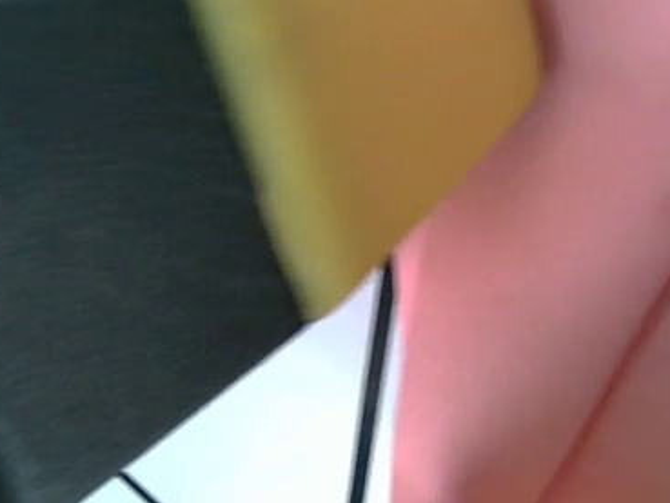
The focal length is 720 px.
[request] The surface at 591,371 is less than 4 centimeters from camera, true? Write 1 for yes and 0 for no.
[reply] 0
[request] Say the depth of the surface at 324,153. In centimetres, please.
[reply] 6.2 centimeters
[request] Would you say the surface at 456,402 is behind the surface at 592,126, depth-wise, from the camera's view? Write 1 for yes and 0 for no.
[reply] 1
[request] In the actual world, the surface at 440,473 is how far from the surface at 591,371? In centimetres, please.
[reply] 3.3 centimeters
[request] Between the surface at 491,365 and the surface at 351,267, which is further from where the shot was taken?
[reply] The surface at 491,365
